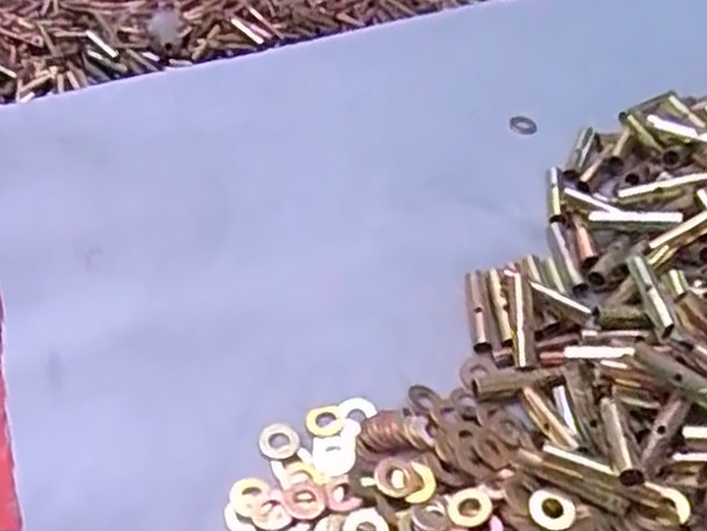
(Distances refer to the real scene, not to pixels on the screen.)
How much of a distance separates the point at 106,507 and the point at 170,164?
19.5cm

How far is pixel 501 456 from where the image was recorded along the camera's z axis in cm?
31.5

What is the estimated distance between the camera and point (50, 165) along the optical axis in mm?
416

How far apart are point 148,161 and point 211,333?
0.418 feet

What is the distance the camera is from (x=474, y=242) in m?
0.405

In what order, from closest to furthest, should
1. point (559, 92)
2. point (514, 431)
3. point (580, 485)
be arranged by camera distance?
point (580, 485), point (514, 431), point (559, 92)

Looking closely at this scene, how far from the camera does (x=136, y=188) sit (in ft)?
1.330

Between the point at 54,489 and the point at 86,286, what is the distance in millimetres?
99

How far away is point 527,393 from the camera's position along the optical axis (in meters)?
0.337

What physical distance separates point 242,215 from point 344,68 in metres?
0.158

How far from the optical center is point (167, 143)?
0.441 meters

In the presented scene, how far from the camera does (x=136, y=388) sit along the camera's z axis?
12.78 inches

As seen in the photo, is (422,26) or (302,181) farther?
(422,26)

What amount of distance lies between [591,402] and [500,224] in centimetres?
12.6

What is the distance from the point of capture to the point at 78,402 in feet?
1.053

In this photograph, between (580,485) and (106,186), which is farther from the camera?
(106,186)

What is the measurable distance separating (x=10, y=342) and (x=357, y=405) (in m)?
0.155

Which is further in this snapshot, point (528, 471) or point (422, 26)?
point (422, 26)

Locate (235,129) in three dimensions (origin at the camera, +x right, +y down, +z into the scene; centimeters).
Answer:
(-6.8, -7.8, 45.4)

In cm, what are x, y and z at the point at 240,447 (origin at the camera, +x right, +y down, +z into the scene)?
(-4.5, 7.2, 31.4)

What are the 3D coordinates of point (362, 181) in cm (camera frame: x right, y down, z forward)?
(0.5, -4.6, 43.2)

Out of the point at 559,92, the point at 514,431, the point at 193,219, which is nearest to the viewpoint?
the point at 514,431

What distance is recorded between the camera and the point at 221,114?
1.516ft
